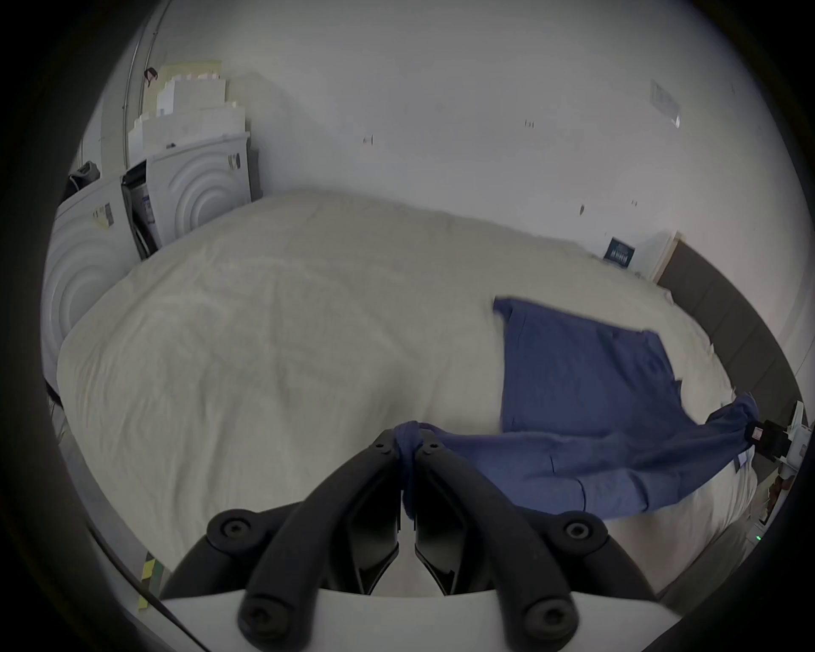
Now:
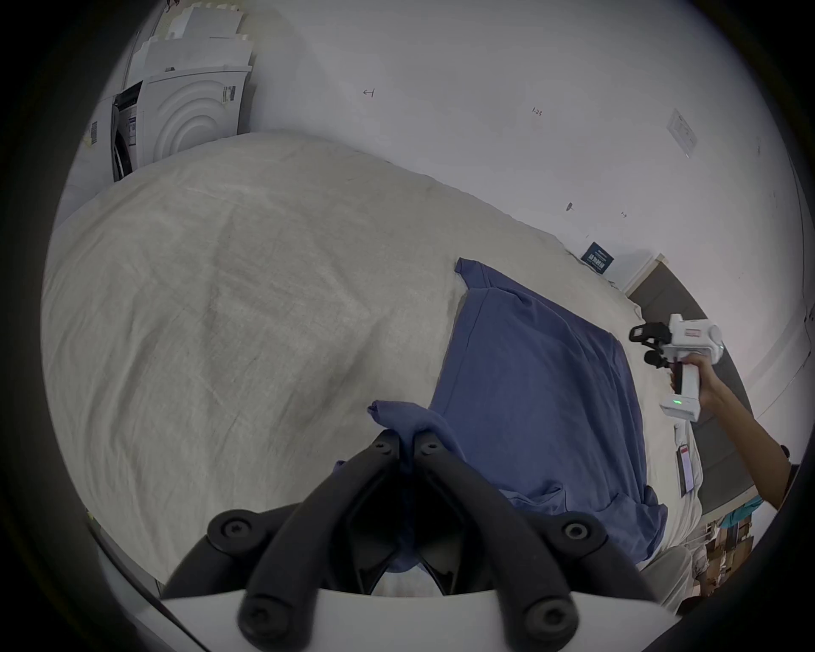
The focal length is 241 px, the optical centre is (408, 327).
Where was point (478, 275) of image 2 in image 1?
[516, 310]
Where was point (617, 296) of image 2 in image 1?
[647, 288]
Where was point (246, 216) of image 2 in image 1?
[290, 290]
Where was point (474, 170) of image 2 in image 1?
[485, 196]
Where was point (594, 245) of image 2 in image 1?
[613, 240]
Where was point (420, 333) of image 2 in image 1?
[475, 379]
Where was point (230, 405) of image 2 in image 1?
[321, 472]
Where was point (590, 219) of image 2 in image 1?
[604, 217]
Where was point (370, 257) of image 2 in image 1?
[416, 314]
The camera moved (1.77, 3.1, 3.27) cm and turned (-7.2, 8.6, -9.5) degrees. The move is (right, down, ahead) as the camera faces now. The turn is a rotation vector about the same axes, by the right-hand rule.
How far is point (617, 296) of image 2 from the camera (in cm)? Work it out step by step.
In image 1: (647, 288)
Lens distortion: too large to triangulate
Depth ~ 81.6 cm
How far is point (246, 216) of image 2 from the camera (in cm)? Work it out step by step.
In image 1: (290, 290)
Lens distortion: too large to triangulate
Depth ~ 30.1 cm
